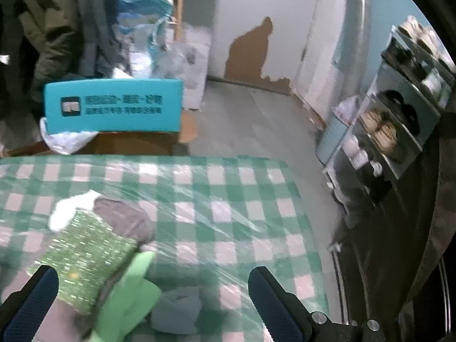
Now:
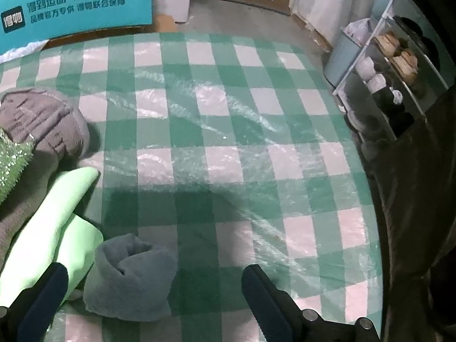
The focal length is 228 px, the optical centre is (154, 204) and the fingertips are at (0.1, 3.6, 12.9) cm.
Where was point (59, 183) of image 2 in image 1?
[137, 259]
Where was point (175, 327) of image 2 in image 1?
[197, 340]
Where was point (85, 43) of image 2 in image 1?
[141, 158]
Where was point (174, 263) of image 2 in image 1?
[199, 305]
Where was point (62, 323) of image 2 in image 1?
[131, 336]
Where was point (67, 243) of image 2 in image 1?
[142, 292]
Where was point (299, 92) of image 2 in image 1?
[278, 201]
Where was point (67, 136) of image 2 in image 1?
[142, 233]
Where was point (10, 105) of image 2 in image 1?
[106, 207]
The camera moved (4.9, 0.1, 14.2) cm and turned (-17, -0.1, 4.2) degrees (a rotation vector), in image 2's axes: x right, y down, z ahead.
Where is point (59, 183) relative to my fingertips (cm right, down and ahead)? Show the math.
Match in image 1: (137, 259)
Lens distortion: too large to triangulate
Depth by eye ≈ 15.7 cm
Right of the camera ≈ -7.0 cm
Down from the camera ≈ -1.6 cm
Offset = (right, down, depth) - fingertips = (-7.0, -1.6, 15.7) - (0.1, 3.6, 12.9) = (-7.1, -5.2, 2.8) cm
Between the fingers? no
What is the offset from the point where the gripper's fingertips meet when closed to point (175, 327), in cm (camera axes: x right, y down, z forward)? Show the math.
Match in image 1: (197, 340)
Lens distortion: too large to triangulate
Depth by eye ≈ 14.5 cm
Right of the camera ≈ 1.5 cm
Down from the camera ≈ 8.7 cm
Offset = (right, down, depth) - fingertips = (1.5, 8.7, 14.5) - (0.1, 3.6, 12.9) = (1.4, 5.1, 1.6) cm
Between the fingers? no
